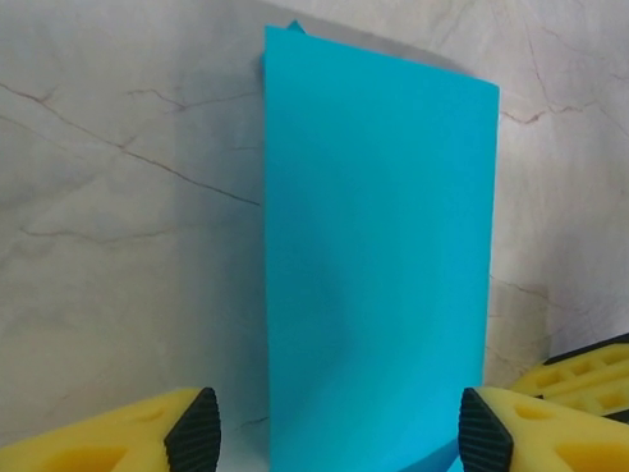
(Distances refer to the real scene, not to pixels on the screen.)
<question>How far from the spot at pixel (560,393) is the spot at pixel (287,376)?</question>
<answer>Straight line: 9.7 cm.</answer>
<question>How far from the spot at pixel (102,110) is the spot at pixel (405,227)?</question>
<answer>Straight line: 7.7 cm.</answer>
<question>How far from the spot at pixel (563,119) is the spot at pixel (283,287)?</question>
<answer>Straight line: 13.3 cm.</answer>
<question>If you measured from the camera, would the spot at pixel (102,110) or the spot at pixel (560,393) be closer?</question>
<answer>The spot at pixel (102,110) is the nearer one.</answer>
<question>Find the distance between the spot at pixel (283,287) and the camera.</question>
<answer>It's 11.2 cm away.</answer>
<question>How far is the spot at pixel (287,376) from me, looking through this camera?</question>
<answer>11.5 cm or so.</answer>
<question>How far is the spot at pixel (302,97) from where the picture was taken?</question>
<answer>About 11.0 cm.</answer>
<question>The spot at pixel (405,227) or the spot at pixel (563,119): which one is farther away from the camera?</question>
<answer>Looks like the spot at pixel (563,119).</answer>
